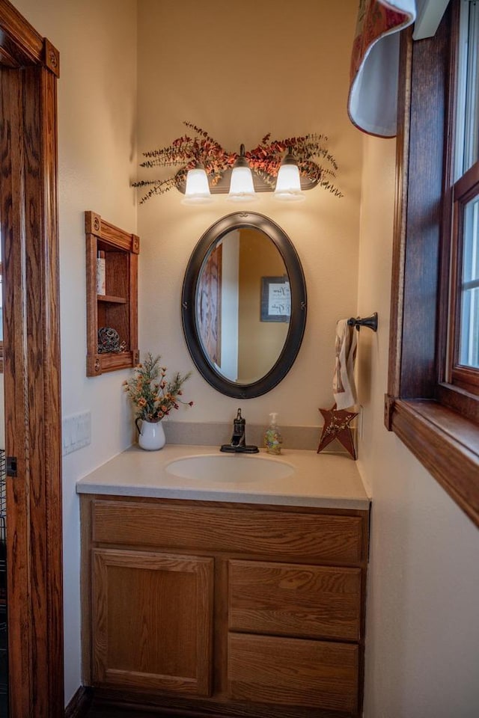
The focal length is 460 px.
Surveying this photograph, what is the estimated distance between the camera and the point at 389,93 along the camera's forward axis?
1156 mm

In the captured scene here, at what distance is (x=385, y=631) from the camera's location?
1.16 m

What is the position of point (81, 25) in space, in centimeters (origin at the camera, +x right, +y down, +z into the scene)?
(-53, -113, 155)

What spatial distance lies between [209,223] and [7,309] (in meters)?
1.02

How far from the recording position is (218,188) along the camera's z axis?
80.3 inches

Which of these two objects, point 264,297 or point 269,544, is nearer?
point 269,544

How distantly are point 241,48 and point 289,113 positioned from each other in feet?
1.18

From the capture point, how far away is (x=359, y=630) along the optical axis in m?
1.49

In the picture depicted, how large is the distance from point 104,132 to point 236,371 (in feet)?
3.61

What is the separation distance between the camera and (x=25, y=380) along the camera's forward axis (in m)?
1.36

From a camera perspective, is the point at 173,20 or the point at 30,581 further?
the point at 173,20

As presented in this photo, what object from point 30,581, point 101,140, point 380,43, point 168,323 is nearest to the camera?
point 380,43

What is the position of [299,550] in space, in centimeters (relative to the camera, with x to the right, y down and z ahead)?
(20, 63, 151)

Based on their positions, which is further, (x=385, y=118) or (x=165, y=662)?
(x=165, y=662)

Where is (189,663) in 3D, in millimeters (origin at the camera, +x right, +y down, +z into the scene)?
(-171, 1048, 1576)

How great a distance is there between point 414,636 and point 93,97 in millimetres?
1884

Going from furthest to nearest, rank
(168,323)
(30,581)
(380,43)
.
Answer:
(168,323) > (30,581) > (380,43)

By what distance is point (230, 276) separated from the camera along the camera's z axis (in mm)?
2066

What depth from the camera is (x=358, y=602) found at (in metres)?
1.49

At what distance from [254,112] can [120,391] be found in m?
1.36

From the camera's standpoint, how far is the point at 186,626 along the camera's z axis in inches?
62.1

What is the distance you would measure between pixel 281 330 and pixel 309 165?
0.71m

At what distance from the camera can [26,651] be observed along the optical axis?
1.37 m
